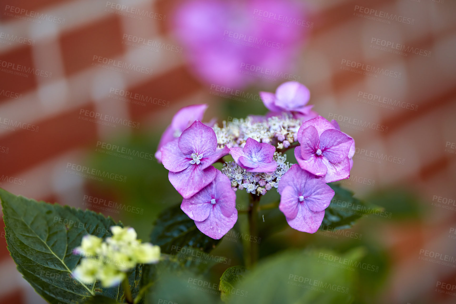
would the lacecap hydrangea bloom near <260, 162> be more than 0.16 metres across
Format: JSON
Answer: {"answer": false}
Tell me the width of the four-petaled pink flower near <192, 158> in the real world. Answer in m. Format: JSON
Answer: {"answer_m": 0.043}
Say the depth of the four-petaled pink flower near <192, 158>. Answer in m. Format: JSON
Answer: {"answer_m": 0.283}
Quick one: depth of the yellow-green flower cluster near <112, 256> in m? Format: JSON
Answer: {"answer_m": 0.227}
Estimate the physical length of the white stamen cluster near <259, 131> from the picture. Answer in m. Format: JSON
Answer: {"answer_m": 0.054}
